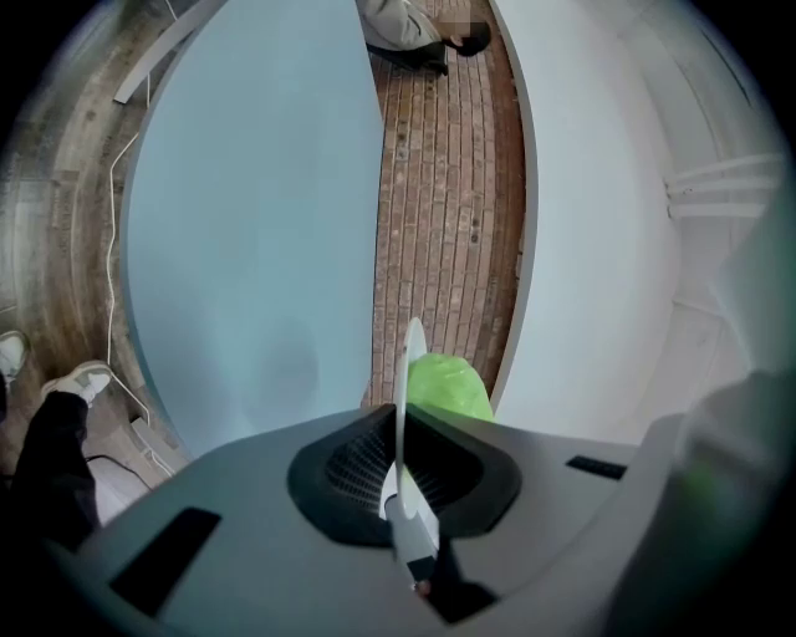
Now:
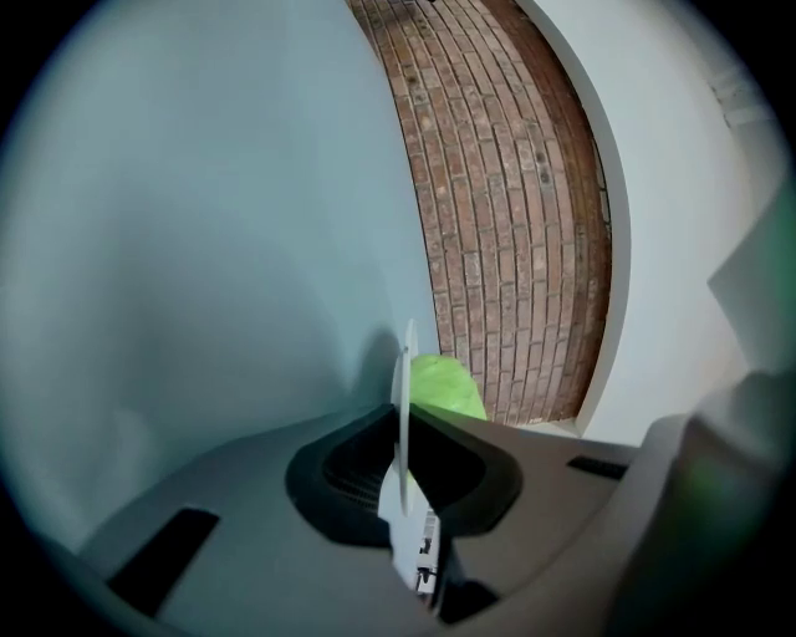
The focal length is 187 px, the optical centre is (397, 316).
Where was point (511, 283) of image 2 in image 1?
[432, 309]
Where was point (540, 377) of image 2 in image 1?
hidden
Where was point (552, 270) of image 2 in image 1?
[465, 306]
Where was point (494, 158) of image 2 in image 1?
[440, 217]
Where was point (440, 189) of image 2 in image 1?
[395, 231]
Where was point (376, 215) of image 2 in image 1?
[339, 258]
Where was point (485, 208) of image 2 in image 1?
[424, 252]
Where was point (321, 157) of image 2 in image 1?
[320, 236]
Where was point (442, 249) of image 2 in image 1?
[386, 275]
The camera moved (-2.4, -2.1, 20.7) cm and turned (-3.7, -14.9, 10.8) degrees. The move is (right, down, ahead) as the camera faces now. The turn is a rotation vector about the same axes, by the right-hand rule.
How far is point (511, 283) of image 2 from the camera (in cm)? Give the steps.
In image 1: (432, 309)
Lens distortion: too large to triangulate
Estimated depth ≈ 56.6 cm
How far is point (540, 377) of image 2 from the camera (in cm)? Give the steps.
In image 1: hidden, so can't triangulate
Estimated depth ≈ 65.2 cm
